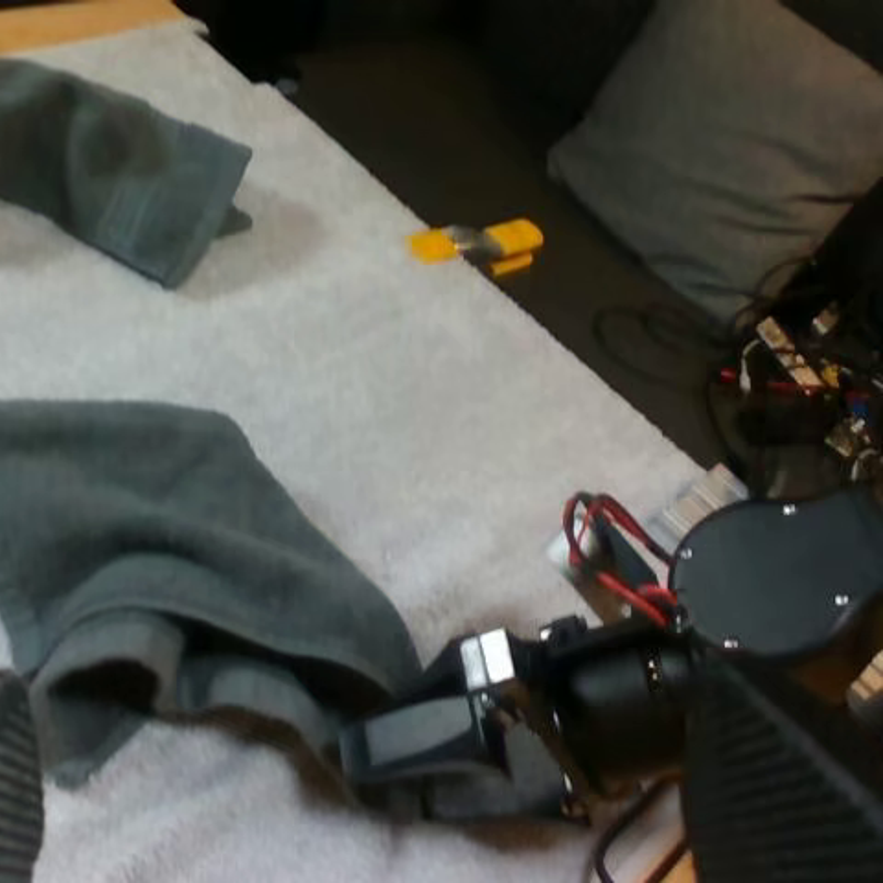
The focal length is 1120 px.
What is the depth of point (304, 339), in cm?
69.8
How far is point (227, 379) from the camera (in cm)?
65.3
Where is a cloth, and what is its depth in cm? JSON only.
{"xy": [424, 418], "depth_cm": 68.7}
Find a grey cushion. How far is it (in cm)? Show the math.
Position in the image: (729, 138)
Edge pixels: (618, 66), (836, 223)
Apparent size = √((836 − 618)² + (223 − 66)²) = 269 px
Physical size ≈ 31.4 cm
Distance from the camera = focal length × physical size ÷ apparent size = 1120 × 31.4 ÷ 269 = 130.7 cm
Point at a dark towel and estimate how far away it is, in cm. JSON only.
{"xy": [137, 183], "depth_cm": 68.9}
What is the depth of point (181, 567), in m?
0.508
